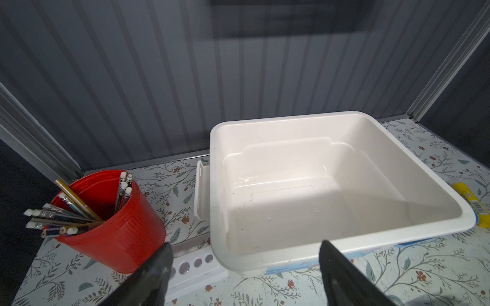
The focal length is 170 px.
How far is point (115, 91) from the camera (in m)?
0.386
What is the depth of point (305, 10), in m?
0.378
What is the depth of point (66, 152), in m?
0.448
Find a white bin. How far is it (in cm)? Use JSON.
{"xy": [310, 179], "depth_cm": 44.8}
